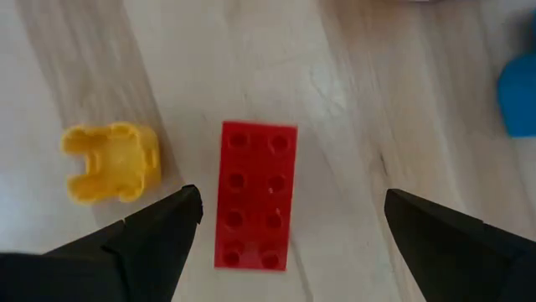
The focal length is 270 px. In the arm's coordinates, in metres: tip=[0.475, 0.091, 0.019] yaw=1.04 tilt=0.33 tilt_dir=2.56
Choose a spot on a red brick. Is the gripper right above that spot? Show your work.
Red brick: at (255, 195)
Spot straight below the gripper: (294, 197)
Offset right in the picture ~ -0.016 m
Offset up in the picture ~ 0.001 m
Picture right, in the arm's axes = (cos(yaw), sin(yaw)) = (cos(1.04), sin(1.04)) = (0.506, 0.862)
Picture up, in the arm's axes = (-sin(yaw), cos(yaw)) = (-0.862, 0.506)
Move = offset right * picture right + offset up * picture up = -0.016 * (0.506, 0.862) + 0.001 * (-0.862, 0.506) = (-0.009, -0.013) m
Goal = tip + move = (0.475, 0.091) + (-0.009, -0.013) = (0.466, 0.078) m
Distance to move = sqrt((-0.009)**2 + (-0.013)**2) = 0.016 m
Lined up (within 0.02 m)? 0.016 < 0.02, so yes
